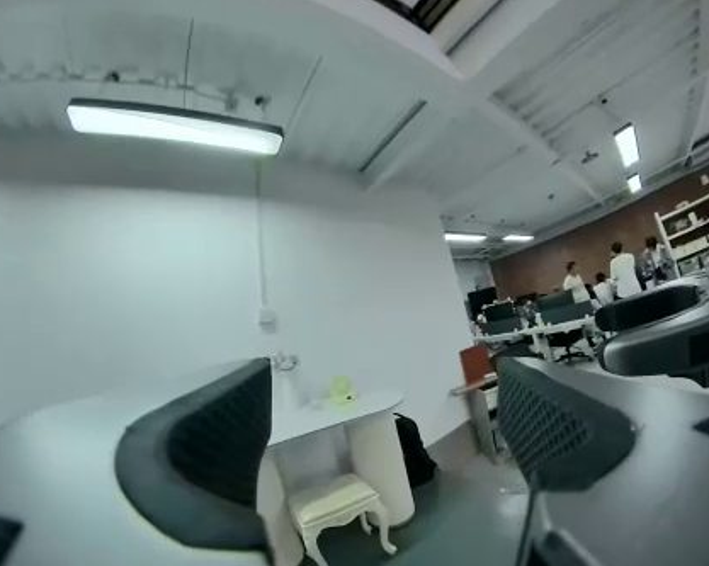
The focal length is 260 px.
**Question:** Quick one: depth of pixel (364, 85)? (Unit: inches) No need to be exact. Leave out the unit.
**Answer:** 53

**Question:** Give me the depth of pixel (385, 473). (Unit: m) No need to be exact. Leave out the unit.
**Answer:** 1.24

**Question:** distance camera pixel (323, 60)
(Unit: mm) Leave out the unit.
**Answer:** 1117

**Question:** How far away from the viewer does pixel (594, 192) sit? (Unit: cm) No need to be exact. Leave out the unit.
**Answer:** 334

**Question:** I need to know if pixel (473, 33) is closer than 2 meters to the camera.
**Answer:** yes

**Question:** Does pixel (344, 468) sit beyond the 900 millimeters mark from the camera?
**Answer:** yes

